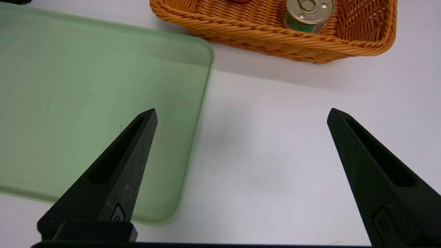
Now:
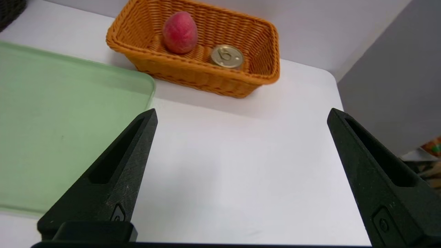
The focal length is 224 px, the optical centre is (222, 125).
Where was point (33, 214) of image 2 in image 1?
hidden
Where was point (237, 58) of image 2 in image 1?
[324, 7]
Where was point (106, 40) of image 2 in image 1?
[151, 5]
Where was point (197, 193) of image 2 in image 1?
[269, 193]
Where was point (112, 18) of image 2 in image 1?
out of view
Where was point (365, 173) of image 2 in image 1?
on the gripper
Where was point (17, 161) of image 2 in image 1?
[86, 155]
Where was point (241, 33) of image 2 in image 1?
out of view
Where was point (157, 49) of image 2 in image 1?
[211, 1]
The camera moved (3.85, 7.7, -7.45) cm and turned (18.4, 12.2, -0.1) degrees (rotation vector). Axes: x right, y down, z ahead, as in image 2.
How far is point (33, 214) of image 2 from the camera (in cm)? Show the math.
In image 1: hidden, so can't triangulate
Depth by eye ≈ 27.5 cm
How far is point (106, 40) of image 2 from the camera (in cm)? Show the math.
In image 1: (151, 5)
Lens distortion: small
Corrected for the turn = (151, 5) rotated by (-18.4, -12.2, 0.1) degrees = (106, 80)
Parallax in y = 80 - 40 = 40 px
Pixels from centre = 80 - 125 = -45 px
Depth = (focal length × move down - pixels from centre × move ahead) / parallax = (224 × 7.7 - (-45) × (-7.45)) / 40 = (1724.8 - 335.25) / 40 = 1389.55 / 40 = 34.7 cm
